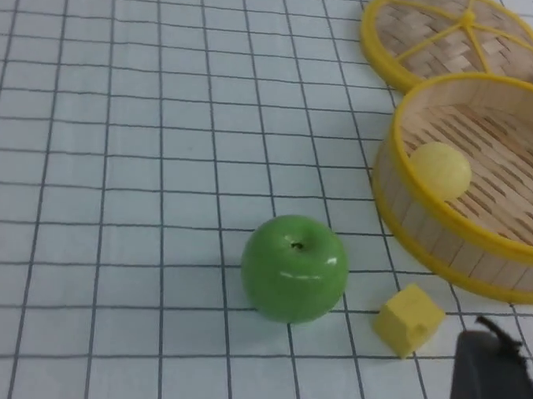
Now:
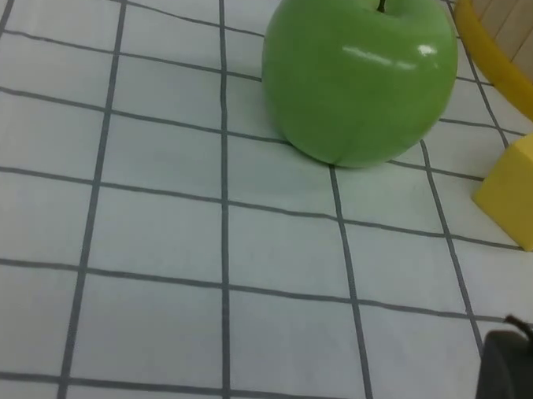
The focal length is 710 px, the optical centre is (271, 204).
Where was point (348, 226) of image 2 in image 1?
[297, 359]
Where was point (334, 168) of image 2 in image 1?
[289, 323]
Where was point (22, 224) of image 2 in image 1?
[127, 389]
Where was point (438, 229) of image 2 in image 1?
[349, 353]
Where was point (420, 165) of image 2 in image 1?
[341, 309]
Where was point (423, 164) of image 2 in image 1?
[343, 309]
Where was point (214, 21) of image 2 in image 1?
[215, 226]
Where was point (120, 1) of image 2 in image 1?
[159, 226]
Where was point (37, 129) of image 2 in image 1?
[126, 329]
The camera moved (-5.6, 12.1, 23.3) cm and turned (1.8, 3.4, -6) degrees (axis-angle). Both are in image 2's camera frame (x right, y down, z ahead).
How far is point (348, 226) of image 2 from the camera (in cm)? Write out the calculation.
In image 1: (297, 359)
Lens distortion: small
Corrected for the turn = (297, 359) rotated by (-1.8, -3.4, 6) degrees = (237, 382)
Shift in y = 382 - 226 = 156 px
Pixels from centre = 382 - 204 = 178 px
Depth = (focal length * move down - pixels from centre * move ahead) / shift = (710 * 12.1 - 178 * 23.3) / 156 = (8591 - 4147.4) / 156 = 4443.6 / 156 = 28.5 cm
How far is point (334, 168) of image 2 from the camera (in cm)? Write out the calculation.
In image 1: (289, 323)
Lens distortion: small
Corrected for the turn = (289, 323) rotated by (-1.8, -3.4, 6) degrees = (233, 345)
Shift in y = 345 - 168 = 177 px
Pixels from centre = 345 - 204 = 141 px
Depth = (focal length * move down - pixels from centre * move ahead) / shift = (710 * 12.1 - 141 * 23.3) / 177 = (8591 - 3285.3) / 177 = 5305.7 / 177 = 30.0 cm
